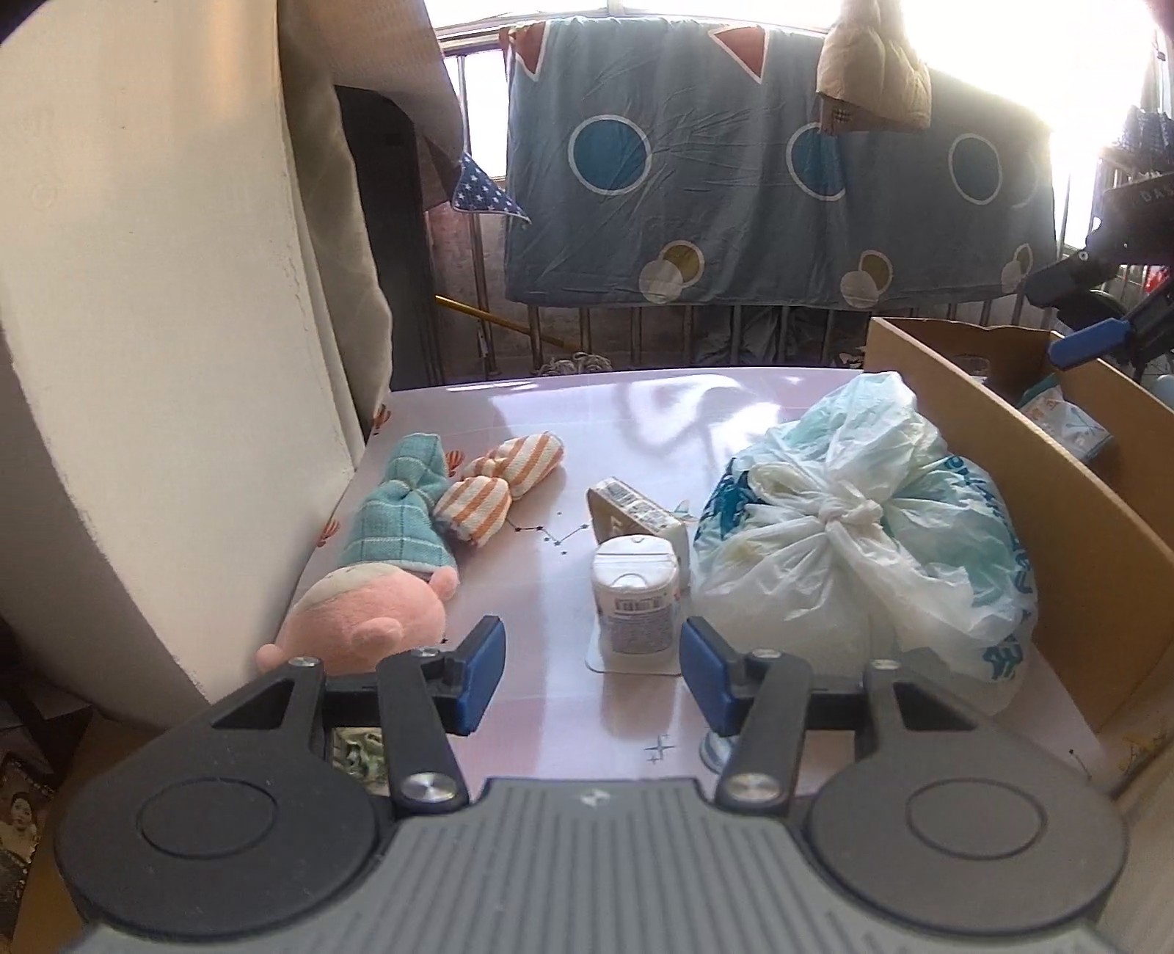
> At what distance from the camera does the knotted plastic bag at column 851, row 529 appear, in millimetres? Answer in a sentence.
The knotted plastic bag at column 851, row 529 has a depth from the camera of 250 millimetres.
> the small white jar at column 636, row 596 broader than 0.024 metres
Yes
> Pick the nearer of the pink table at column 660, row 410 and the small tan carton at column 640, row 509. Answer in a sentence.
Looking at the pink table at column 660, row 410 and the small tan carton at column 640, row 509, the camera sits closer to the small tan carton.
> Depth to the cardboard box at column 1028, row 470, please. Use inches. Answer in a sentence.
The cardboard box at column 1028, row 470 lies at roughly 10.3 inches from the camera.
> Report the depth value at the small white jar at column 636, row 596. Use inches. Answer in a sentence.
The camera sees the small white jar at column 636, row 596 at a depth of 10.3 inches.
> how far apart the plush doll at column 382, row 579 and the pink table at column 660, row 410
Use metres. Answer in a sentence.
In the real scene, the plush doll at column 382, row 579 and the pink table at column 660, row 410 are separated by 0.336 metres, point to point.
